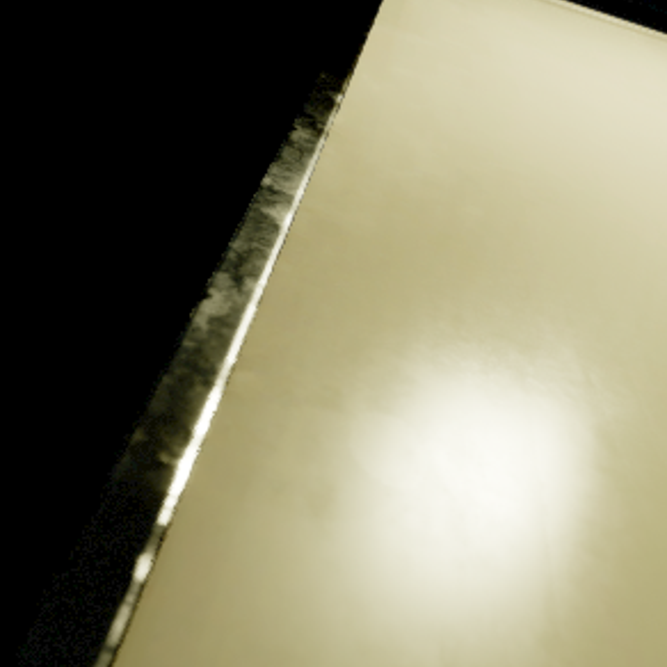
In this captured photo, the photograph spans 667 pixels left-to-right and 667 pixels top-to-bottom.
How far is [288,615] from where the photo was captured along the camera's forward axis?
0.55m

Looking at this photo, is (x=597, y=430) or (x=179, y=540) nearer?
(x=179, y=540)

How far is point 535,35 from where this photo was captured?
2.32m

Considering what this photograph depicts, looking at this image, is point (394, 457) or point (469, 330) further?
point (469, 330)

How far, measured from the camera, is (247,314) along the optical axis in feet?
2.50

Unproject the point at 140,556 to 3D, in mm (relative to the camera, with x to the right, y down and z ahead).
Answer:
(-131, 149, 531)

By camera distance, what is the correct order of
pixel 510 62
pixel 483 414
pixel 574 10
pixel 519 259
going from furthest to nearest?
pixel 574 10
pixel 510 62
pixel 519 259
pixel 483 414

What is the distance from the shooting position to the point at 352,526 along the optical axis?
62 cm

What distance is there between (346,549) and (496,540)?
0.46 feet

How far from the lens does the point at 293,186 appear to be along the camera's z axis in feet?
3.29

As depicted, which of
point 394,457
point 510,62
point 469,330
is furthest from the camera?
point 510,62

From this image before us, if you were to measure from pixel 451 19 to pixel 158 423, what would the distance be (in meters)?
1.95

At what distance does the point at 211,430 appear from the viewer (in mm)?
664

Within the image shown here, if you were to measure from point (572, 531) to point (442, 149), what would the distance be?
2.70 ft

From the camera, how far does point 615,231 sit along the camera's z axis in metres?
1.23

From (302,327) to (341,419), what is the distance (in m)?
0.13

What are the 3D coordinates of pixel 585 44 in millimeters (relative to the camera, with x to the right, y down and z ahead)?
(890, -1022, 2426)

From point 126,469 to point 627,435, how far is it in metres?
0.53

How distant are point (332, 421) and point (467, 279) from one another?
358mm

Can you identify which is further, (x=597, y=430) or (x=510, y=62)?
(x=510, y=62)

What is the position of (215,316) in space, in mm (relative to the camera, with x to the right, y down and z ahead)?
(-117, -22, 747)

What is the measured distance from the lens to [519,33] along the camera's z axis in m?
2.28

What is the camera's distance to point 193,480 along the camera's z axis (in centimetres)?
62
